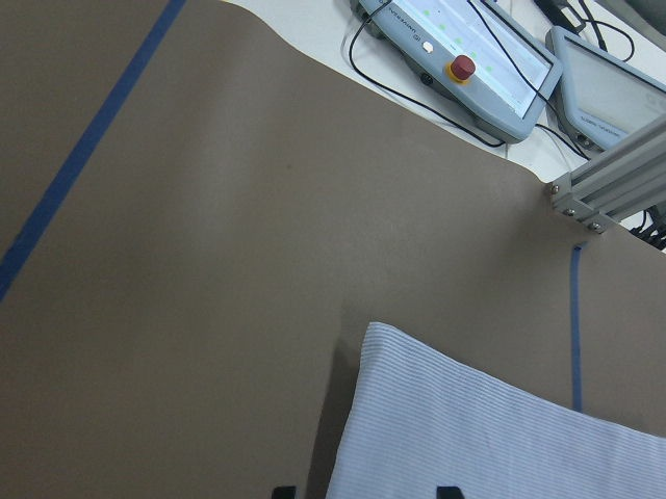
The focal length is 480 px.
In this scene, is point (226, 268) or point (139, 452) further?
point (226, 268)

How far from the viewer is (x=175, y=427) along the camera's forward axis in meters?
0.252

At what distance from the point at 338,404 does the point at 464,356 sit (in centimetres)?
10.9

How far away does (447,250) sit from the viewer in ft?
1.265

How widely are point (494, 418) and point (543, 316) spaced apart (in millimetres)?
110

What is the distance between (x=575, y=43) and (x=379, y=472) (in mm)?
787

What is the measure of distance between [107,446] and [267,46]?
0.306 meters

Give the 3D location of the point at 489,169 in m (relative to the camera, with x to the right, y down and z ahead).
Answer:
(0.144, -0.076, 0.446)

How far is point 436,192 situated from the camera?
406 millimetres

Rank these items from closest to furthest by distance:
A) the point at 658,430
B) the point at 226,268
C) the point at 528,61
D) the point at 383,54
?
the point at 226,268 < the point at 658,430 < the point at 383,54 < the point at 528,61

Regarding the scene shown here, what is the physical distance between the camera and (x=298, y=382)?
29.1 cm

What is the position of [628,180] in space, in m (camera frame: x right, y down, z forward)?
(0.251, -0.061, 0.411)

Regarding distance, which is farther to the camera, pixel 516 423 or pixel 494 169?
pixel 494 169

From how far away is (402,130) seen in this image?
0.418 m

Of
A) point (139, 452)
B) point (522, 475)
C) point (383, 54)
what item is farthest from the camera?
point (383, 54)

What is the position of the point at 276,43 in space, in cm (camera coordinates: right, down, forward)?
(-4.6, -17.0, 39.2)

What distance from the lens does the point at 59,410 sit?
233 millimetres

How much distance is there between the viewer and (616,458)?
0.372 metres

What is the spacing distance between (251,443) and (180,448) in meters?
0.038

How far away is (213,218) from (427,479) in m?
0.210

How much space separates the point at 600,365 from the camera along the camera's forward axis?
41.0cm

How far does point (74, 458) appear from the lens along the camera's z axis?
22.8 cm

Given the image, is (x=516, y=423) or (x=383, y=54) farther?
(x=383, y=54)
